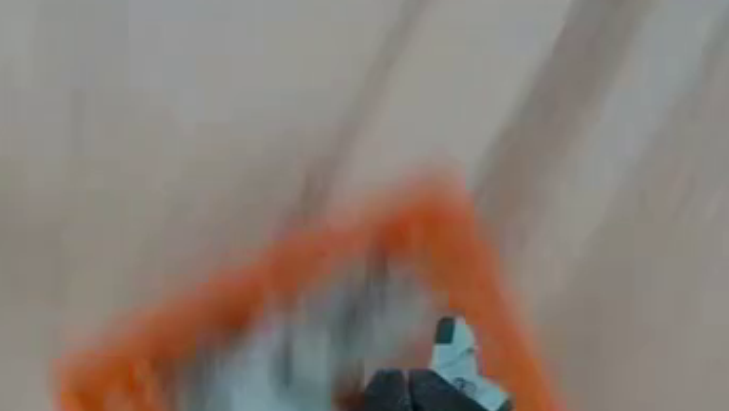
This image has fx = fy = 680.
What's the camera depth reading for point (74, 89)? Round it.
It's about 21 centimetres away.
Give me the range from the camera to point (681, 140). Round it.
Roughly 24 centimetres from the viewpoint.
What's the camera depth reading for point (548, 184)? Round it.
Around 23 centimetres.
What is the Euclidean distance between point (548, 184) and point (401, 55)? Round it.
6 centimetres
